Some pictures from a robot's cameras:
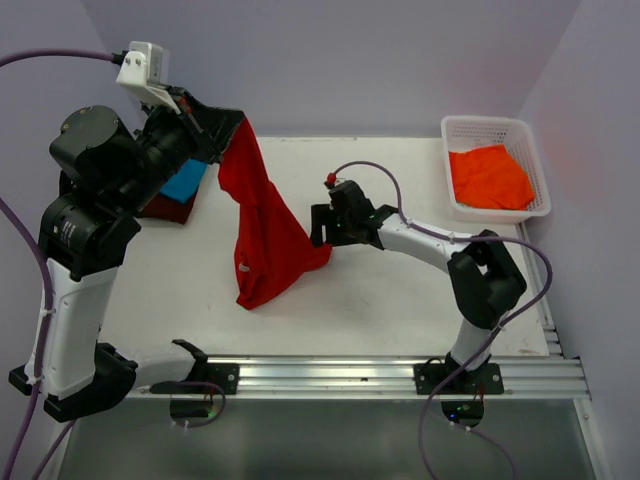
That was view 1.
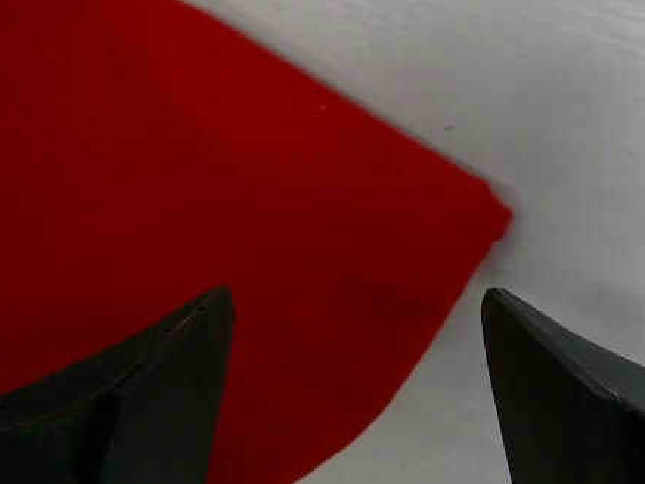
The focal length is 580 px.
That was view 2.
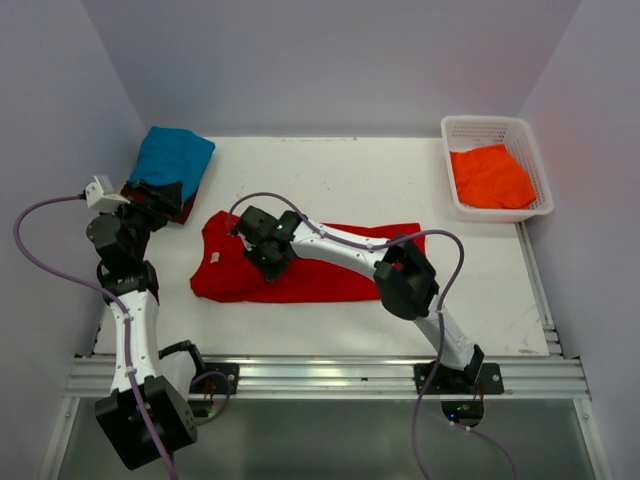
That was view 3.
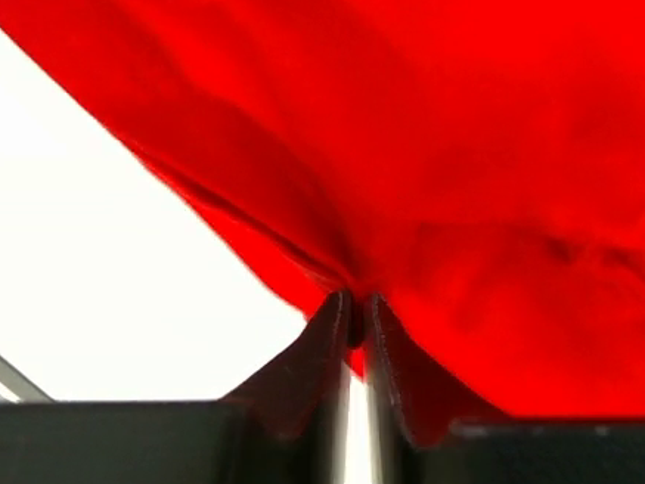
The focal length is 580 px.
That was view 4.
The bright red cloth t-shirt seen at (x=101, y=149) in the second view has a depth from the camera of 9.0 inches.
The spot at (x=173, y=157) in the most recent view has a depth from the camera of 7.1 inches.
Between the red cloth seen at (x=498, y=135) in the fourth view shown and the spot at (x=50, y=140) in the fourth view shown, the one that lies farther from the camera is the spot at (x=50, y=140) in the fourth view shown.
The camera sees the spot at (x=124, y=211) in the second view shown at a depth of 9.0 inches.
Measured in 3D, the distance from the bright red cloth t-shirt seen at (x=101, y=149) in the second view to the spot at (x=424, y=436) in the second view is 6.7 inches.
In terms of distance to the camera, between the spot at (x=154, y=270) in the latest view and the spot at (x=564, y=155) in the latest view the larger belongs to the spot at (x=154, y=270) in the latest view.
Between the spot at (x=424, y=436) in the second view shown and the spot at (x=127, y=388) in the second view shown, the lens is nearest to the spot at (x=127, y=388) in the second view shown.
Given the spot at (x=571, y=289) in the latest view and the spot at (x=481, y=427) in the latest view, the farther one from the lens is the spot at (x=571, y=289) in the latest view.
